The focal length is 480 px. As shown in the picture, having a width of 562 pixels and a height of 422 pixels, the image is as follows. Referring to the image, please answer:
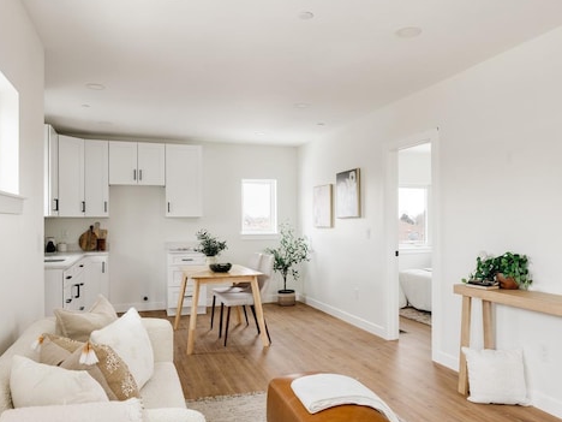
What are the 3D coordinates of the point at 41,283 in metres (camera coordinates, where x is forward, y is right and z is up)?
(3.16, -1.56, -0.47)

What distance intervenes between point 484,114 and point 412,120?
980mm

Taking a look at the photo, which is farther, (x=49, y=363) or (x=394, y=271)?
(x=394, y=271)

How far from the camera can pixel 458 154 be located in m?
3.91

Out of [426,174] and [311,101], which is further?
[426,174]

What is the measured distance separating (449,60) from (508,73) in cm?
43

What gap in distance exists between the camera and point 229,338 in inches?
200

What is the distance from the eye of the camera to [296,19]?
290 centimetres

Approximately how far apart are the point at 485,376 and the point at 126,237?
5.10m

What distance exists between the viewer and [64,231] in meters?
6.45

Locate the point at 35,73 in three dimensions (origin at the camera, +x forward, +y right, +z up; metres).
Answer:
(3.05, -1.53, 0.85)

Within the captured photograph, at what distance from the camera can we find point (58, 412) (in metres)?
1.36

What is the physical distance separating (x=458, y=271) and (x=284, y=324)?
2.56 m

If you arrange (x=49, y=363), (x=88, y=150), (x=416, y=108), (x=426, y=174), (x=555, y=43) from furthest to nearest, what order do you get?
1. (x=426, y=174)
2. (x=88, y=150)
3. (x=416, y=108)
4. (x=555, y=43)
5. (x=49, y=363)

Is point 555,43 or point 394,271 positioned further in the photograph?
point 394,271

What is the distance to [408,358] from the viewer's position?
430 cm

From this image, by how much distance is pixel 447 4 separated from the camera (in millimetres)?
2682

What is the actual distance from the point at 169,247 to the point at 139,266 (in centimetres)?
49

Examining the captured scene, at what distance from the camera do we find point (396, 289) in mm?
5020

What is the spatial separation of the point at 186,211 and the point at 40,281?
3.73 meters

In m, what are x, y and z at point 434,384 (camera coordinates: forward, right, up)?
(3.62, 1.18, -1.33)

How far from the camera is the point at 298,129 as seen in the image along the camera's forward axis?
20.5 feet

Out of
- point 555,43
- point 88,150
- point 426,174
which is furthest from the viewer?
point 426,174
